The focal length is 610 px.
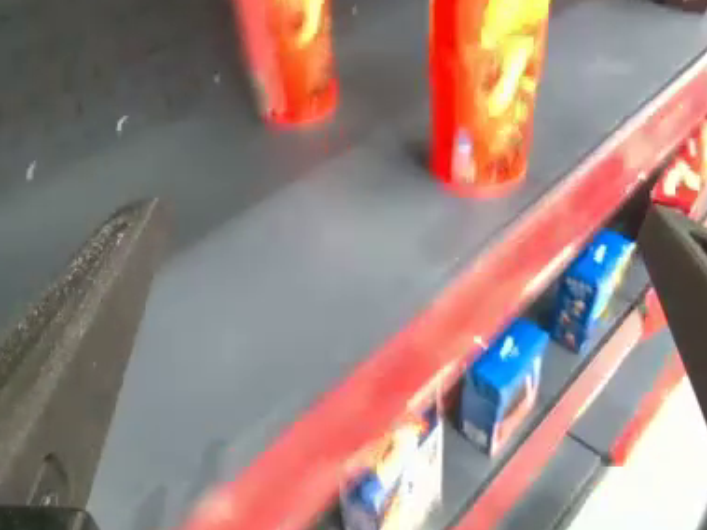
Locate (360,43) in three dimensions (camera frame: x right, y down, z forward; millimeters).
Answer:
(7, -212, 583)

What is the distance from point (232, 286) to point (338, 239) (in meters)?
0.07

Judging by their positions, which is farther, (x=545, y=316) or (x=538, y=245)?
(x=545, y=316)

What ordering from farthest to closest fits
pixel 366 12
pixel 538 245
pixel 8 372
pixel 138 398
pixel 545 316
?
pixel 545 316, pixel 366 12, pixel 538 245, pixel 138 398, pixel 8 372

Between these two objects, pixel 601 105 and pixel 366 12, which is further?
pixel 366 12

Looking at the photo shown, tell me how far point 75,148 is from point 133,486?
0.29 meters

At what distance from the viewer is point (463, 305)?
35.9 cm

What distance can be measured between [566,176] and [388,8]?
0.33 metres

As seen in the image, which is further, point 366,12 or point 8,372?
point 366,12

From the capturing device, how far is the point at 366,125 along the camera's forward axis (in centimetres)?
47.7

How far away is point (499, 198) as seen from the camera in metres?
0.41

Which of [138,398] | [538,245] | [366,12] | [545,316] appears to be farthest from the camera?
[545,316]

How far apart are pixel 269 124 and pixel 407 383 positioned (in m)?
0.25

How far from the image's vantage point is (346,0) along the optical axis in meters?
0.60

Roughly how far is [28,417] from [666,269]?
4.30 inches

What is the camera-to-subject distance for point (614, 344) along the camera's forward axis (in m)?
0.84

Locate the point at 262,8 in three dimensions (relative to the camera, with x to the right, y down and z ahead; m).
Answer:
(-0.064, -0.179, 0.424)

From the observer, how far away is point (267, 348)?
322 millimetres

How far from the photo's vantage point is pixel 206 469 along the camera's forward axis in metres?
0.28

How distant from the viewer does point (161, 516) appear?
0.26 metres

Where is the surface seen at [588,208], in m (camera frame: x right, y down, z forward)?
(0.171, -0.041, 0.442)

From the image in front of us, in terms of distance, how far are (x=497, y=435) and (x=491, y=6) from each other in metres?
0.48

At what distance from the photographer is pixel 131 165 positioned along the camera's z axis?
0.44 meters
